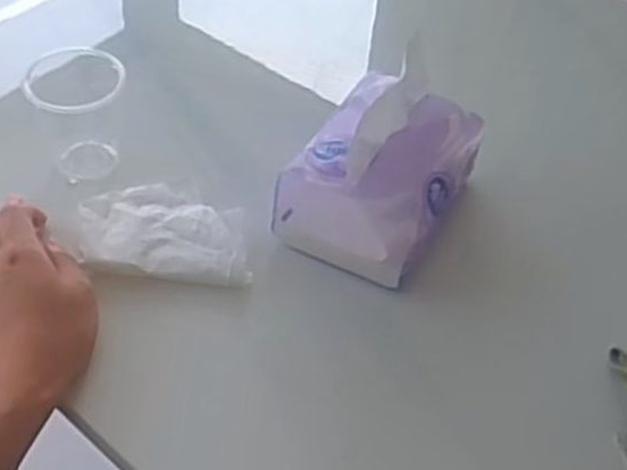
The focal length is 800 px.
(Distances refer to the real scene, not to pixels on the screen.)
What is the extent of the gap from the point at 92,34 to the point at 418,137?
1.091ft

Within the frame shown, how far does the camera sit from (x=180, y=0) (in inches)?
29.38

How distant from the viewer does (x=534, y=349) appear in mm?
546

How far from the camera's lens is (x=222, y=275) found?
0.535m

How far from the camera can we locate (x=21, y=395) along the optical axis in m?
0.430

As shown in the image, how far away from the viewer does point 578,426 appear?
498 millimetres

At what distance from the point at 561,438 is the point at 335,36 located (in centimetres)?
42.5

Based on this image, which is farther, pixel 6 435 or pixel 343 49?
pixel 343 49

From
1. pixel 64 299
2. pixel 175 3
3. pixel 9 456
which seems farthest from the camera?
pixel 175 3

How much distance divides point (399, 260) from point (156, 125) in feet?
0.788

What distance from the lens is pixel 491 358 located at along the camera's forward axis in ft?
1.777

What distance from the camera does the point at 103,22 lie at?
722 mm

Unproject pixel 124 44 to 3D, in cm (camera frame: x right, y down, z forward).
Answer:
(-16.5, -16.6, 70.3)

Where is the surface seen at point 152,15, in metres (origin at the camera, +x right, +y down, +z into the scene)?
(-0.147, -0.200, 0.737)

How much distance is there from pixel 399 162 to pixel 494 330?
132 mm

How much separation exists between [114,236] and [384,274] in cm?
18.5

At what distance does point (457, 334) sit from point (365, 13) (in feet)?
1.234

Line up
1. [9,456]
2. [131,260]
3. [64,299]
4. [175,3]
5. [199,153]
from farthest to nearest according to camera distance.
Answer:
[175,3] → [199,153] → [131,260] → [64,299] → [9,456]

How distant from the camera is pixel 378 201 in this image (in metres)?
0.511

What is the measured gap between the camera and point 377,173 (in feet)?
1.717

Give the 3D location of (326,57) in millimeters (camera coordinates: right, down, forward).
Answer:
(11, -159, 732)

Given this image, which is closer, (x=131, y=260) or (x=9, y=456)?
(x=9, y=456)

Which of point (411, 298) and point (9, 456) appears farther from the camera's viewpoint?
point (411, 298)
